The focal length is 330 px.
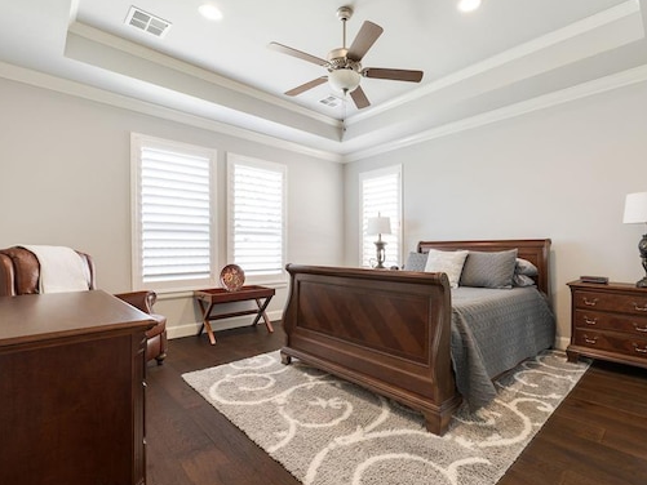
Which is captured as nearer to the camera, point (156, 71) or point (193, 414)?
point (193, 414)

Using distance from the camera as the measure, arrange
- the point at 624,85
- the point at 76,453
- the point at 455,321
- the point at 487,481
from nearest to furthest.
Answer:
the point at 76,453 → the point at 487,481 → the point at 455,321 → the point at 624,85

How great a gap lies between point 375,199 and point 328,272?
297 centimetres

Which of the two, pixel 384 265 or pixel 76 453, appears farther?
pixel 384 265

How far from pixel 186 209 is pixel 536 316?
4.10 meters

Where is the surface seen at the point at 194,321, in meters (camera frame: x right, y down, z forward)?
(-1.59, 1.00, 4.38)

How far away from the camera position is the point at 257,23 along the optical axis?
9.98 feet

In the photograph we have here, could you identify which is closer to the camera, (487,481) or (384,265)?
(487,481)

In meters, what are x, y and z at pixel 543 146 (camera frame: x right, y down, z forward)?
(2.43, -1.06, 3.47)

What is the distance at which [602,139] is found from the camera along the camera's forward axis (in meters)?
3.06

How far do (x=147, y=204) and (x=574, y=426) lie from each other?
4450 millimetres

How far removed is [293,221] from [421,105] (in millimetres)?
2533

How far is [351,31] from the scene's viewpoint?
10.0ft

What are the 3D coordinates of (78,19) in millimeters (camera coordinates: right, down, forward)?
(-2059, -1892, 3147)

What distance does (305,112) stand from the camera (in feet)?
15.7

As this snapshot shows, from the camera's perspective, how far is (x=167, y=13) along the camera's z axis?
3.00 metres

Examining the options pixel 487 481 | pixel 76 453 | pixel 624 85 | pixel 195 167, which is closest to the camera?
pixel 76 453

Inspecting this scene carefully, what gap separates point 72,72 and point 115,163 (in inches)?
34.5

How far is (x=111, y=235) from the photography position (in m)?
3.90

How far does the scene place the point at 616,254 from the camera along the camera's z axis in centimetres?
292

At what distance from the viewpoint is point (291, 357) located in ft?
10.3

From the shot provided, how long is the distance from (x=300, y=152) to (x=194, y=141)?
1.60m

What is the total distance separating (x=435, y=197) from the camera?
14.9ft
